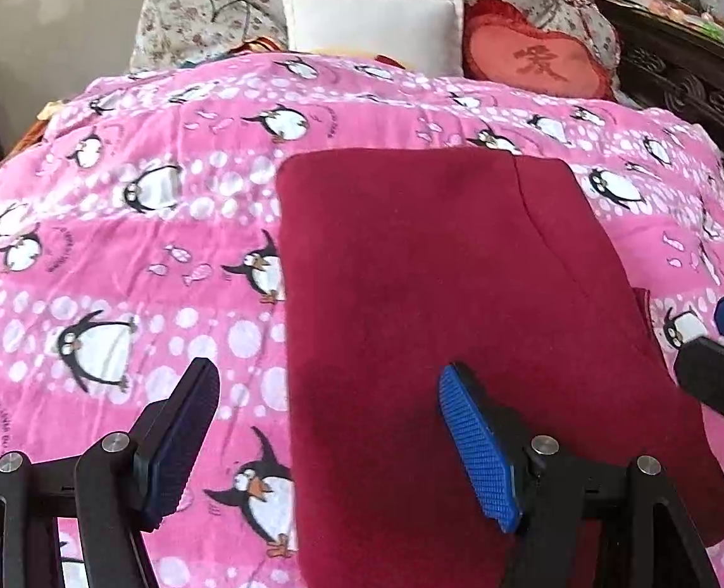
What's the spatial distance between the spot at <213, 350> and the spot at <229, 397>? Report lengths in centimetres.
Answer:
Approximately 3.0 cm.
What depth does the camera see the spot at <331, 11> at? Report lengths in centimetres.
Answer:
Approximately 67.6 cm.
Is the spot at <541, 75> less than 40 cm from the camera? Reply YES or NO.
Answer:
NO.
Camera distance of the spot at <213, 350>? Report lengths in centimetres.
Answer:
Approximately 19.8 cm.
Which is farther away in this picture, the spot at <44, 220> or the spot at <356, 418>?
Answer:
The spot at <44, 220>.
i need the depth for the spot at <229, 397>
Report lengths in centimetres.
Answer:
Approximately 18.3 cm.
